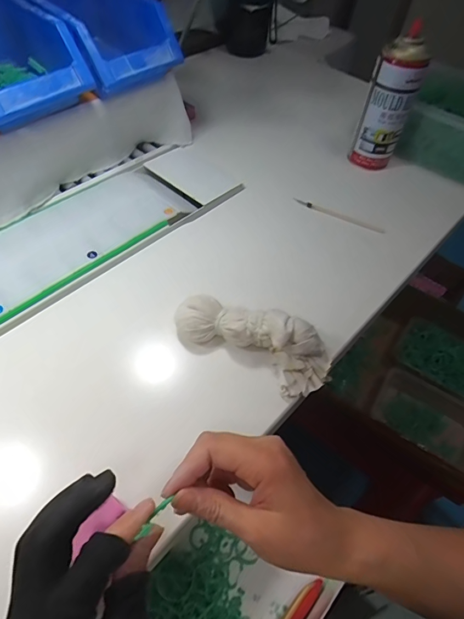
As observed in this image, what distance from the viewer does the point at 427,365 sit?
27.12 inches

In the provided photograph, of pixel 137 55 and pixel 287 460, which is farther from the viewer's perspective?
pixel 137 55

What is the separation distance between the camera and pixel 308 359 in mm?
383

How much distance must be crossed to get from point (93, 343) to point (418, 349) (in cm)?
57.6

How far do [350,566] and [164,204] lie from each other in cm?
44.3

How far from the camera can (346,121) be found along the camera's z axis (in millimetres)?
631

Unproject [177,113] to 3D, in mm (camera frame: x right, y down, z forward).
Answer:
(-81, -293, 606)

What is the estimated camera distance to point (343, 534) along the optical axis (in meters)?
0.256

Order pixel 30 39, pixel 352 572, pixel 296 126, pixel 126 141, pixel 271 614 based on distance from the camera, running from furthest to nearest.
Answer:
pixel 296 126, pixel 126 141, pixel 30 39, pixel 271 614, pixel 352 572

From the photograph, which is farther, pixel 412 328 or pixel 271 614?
pixel 412 328

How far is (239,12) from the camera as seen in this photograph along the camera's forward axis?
34.22 inches

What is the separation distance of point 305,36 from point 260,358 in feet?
3.454

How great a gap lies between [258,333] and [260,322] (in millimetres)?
11

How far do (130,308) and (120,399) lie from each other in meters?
0.172

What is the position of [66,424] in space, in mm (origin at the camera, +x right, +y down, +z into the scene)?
(-291, 201, 710)

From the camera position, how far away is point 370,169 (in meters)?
0.639

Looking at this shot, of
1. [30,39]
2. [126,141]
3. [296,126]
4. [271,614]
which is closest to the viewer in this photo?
[271,614]

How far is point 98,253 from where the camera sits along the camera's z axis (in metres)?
0.472

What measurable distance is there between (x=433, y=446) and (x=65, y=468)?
1.997ft

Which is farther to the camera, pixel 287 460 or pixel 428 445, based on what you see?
pixel 428 445

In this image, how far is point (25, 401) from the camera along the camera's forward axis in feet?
2.224

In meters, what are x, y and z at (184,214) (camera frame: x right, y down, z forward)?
(-0.064, -0.127, 0.539)

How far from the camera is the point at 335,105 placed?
692mm
